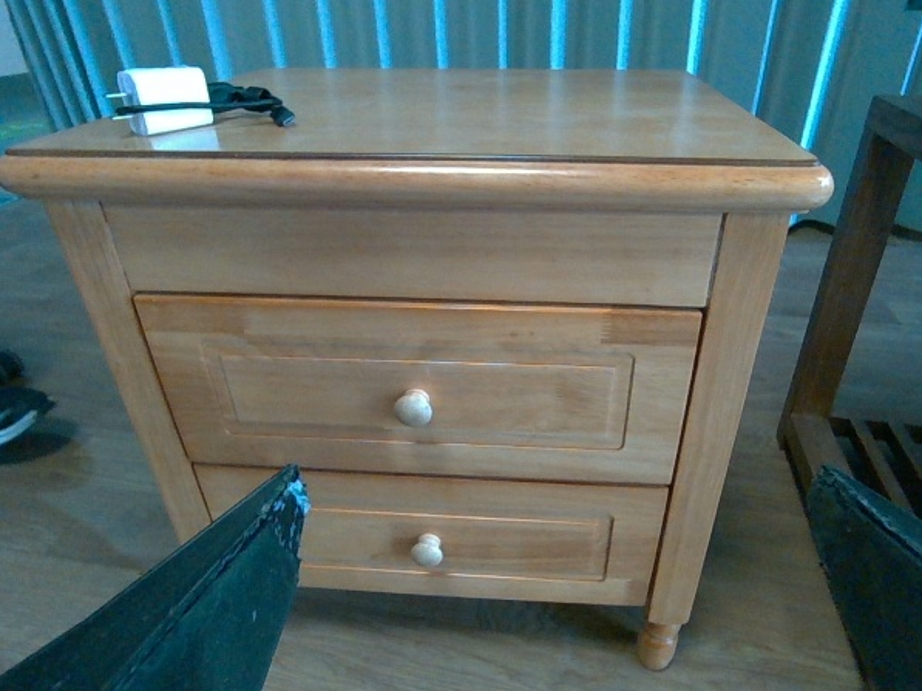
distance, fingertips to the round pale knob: 0.316 m.
